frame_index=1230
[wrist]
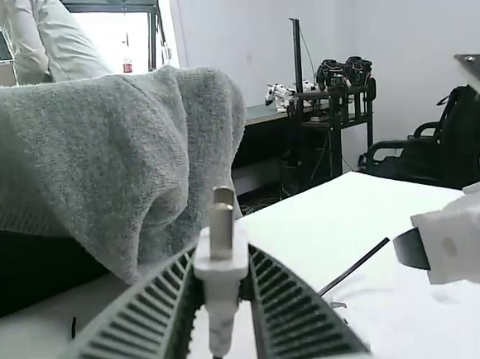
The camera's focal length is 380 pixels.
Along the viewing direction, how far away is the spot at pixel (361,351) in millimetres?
about 84 millimetres
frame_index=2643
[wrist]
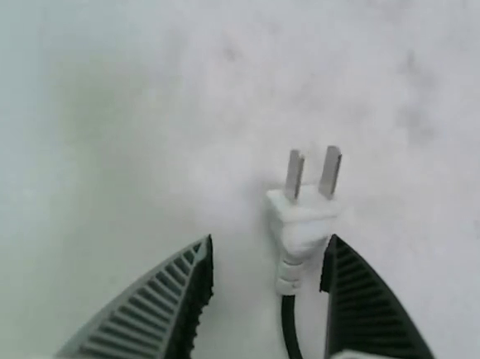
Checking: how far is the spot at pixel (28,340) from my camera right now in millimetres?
about 197 millimetres
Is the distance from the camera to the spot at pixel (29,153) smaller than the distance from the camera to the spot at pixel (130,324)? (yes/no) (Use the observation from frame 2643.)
no
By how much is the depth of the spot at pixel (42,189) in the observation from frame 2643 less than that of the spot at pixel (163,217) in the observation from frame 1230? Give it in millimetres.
189 millimetres
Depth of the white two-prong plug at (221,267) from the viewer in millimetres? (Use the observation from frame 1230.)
about 112 millimetres
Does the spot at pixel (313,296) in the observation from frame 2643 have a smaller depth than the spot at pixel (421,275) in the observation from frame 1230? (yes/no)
yes
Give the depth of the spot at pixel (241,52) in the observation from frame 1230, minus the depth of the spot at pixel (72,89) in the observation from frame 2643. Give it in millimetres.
2759 millimetres
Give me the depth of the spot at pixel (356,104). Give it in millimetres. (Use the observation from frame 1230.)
about 2308 millimetres
